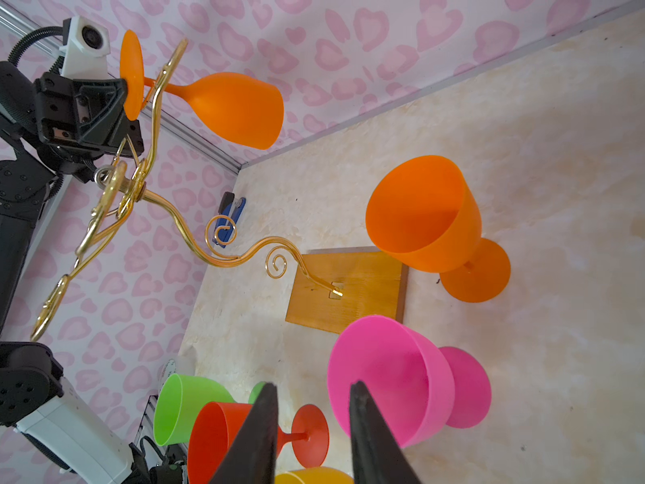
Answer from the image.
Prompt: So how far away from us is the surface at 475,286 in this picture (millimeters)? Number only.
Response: 323

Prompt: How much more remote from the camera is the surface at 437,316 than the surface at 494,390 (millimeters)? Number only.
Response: 61

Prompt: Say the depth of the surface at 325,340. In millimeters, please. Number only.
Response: 438

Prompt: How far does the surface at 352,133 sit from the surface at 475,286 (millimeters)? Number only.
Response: 381

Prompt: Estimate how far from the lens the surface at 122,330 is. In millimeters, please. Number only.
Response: 733

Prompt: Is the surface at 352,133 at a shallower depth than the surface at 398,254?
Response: no

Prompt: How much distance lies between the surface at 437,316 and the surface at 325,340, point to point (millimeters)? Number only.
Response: 179

